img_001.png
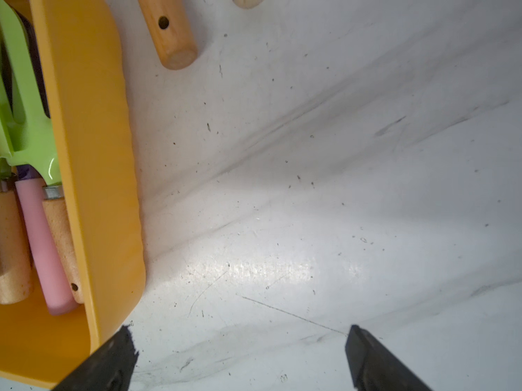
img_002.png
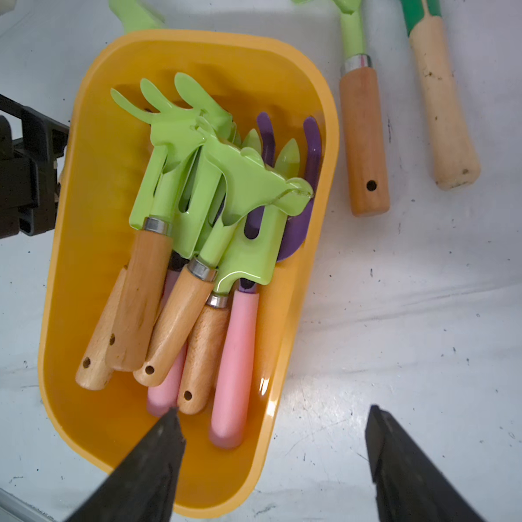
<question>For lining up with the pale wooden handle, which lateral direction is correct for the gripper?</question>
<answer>Right.</answer>
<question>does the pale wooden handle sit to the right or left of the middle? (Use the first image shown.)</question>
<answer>Left.</answer>
